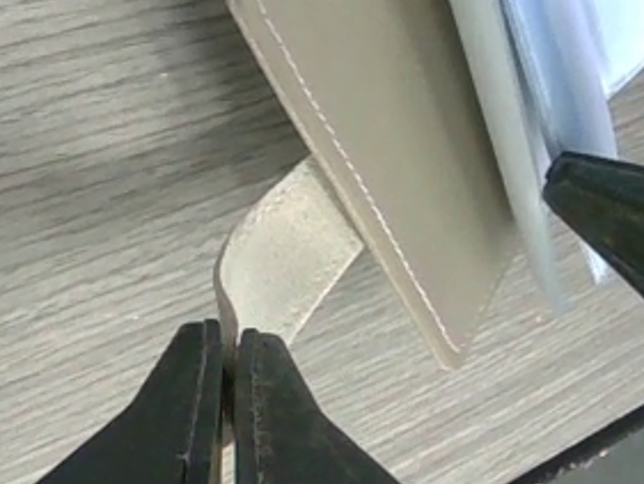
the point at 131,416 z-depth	11 cm.
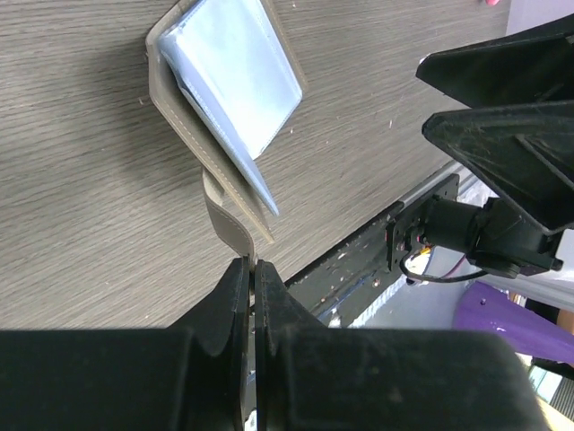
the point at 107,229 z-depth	20 cm.
